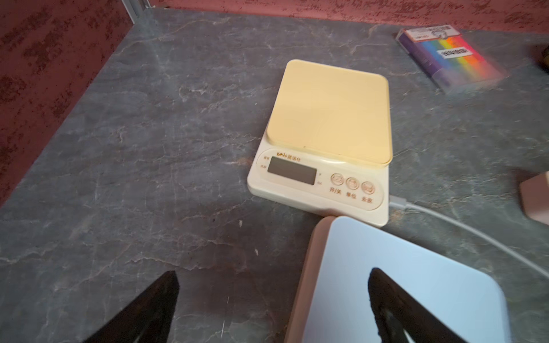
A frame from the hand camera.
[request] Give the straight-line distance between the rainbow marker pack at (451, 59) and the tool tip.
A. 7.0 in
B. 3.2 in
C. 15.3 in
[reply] C
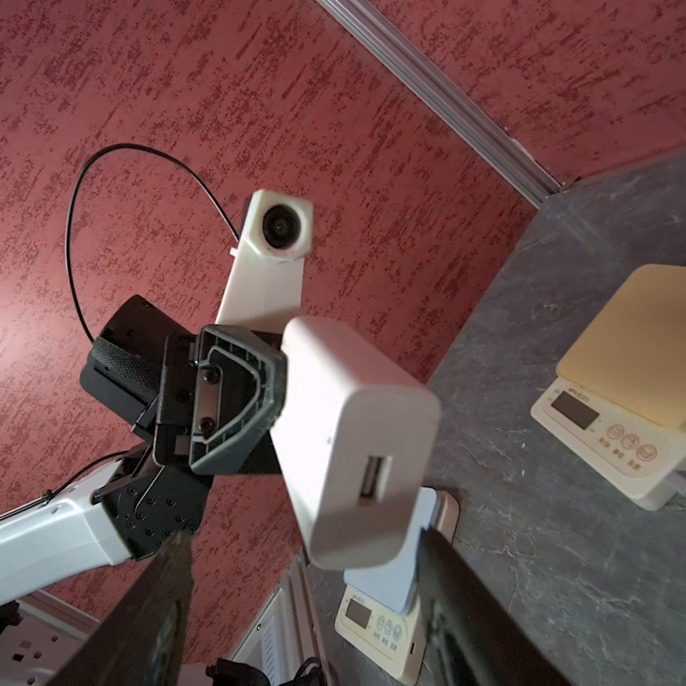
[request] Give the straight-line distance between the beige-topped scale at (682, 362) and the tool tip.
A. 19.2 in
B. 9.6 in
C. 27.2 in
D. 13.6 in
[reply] D
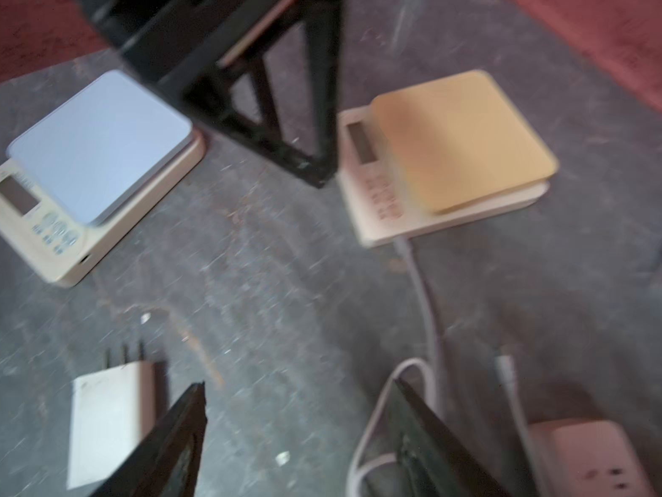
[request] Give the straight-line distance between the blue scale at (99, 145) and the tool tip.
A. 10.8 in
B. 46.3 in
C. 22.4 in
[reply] A
